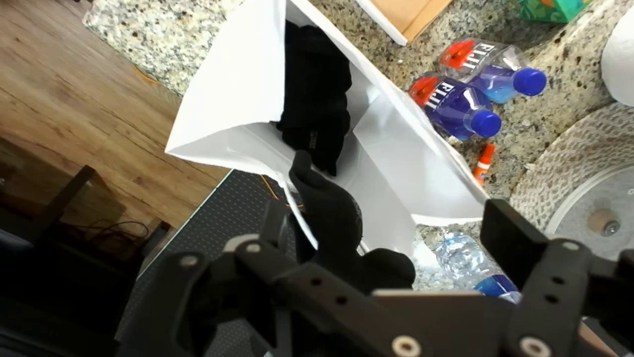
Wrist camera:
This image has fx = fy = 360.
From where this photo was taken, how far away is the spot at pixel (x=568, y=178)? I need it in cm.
Approx. 57.0 cm
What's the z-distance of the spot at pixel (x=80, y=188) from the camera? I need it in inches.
Approx. 52.0 in
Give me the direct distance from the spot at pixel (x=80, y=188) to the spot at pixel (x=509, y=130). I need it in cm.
Approx. 139.5 cm
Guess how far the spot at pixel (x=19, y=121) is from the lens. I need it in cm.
Approx. 130.3 cm
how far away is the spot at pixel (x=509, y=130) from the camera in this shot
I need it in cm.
Approx. 51.8 cm
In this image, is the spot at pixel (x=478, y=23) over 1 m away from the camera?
No
